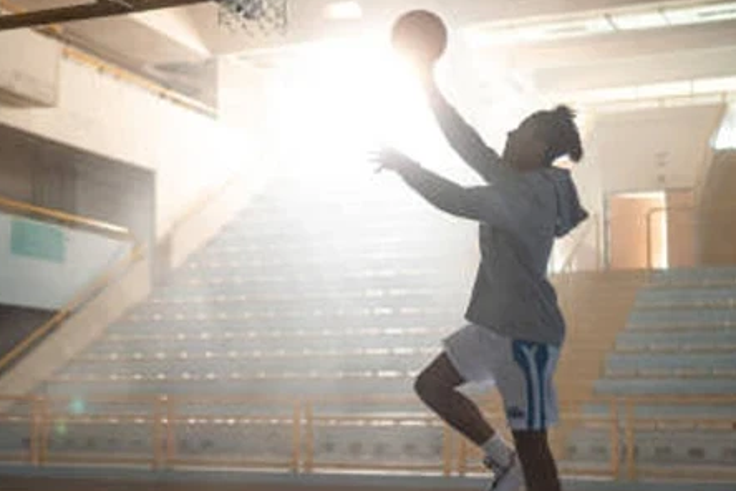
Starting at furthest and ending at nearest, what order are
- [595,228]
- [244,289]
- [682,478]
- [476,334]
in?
[595,228] → [244,289] → [682,478] → [476,334]

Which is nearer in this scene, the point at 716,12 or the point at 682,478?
the point at 682,478

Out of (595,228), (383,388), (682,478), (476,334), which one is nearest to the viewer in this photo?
(476,334)

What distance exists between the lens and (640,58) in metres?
29.7

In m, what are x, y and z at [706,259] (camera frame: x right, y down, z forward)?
(5.66, 0.24, 22.72)

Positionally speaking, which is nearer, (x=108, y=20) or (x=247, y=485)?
(x=247, y=485)

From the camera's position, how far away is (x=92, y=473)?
15.3 metres

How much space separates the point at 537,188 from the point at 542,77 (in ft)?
85.7

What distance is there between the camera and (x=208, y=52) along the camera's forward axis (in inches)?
968

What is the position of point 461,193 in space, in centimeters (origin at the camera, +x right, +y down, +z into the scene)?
(33, -19, 474)

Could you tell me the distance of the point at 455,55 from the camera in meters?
24.2

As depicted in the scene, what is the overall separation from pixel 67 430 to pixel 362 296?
5.05 metres

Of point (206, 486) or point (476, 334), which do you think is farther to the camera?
point (206, 486)

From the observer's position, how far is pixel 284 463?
15.4m

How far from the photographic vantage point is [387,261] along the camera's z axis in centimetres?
2121

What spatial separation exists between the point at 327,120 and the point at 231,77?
232 centimetres

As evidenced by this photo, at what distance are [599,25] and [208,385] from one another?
12.9 m

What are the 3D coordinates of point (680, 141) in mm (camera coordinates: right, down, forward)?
(6402, -2136, 27826)

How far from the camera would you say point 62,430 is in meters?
17.4

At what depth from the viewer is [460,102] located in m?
24.2

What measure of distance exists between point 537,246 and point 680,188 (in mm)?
23381

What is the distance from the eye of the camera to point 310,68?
26.2 meters

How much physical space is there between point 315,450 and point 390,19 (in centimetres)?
992
